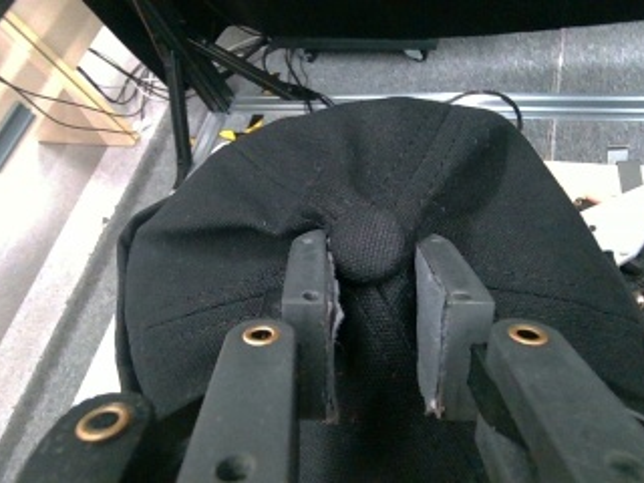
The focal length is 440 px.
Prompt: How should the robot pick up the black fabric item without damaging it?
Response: Pinch it gently by the round knob on top and lift slowly so the fabric doesn't get stretched.

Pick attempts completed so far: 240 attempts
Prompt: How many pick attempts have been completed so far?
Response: So far, 240 attempts have been completed.

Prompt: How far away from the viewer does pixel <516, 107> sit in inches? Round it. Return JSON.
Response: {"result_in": 48}

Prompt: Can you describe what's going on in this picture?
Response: A dark gripper is reaching down over a black fabric cap, with its two jaws on either side of the round, cloth-covered knob at the crown. Around it are a grey floor, a metal rail, black cables and some wooden framing at the upper left.

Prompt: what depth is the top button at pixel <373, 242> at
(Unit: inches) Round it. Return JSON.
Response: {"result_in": 4}

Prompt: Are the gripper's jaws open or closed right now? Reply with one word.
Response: Open

